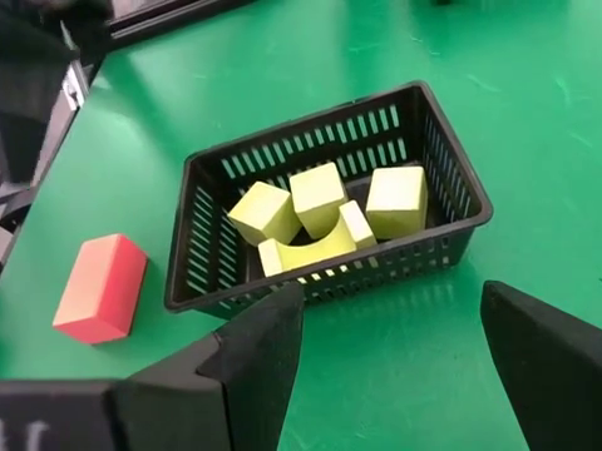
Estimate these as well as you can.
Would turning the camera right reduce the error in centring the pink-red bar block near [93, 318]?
No
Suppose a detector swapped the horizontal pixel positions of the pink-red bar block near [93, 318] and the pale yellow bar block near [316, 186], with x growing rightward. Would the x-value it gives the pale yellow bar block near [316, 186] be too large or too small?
Too small
